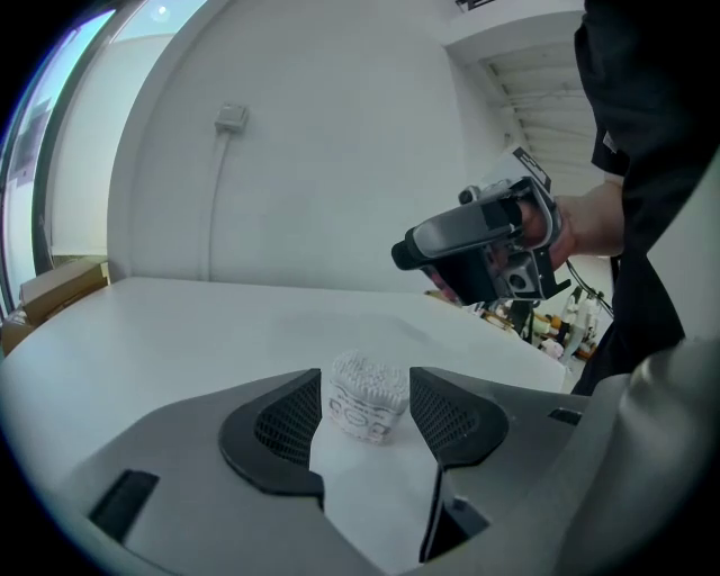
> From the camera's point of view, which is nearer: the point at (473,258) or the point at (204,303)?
The point at (473,258)
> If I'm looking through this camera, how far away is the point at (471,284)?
Approx. 14.7 cm
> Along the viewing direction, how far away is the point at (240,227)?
Approx. 44.1 cm
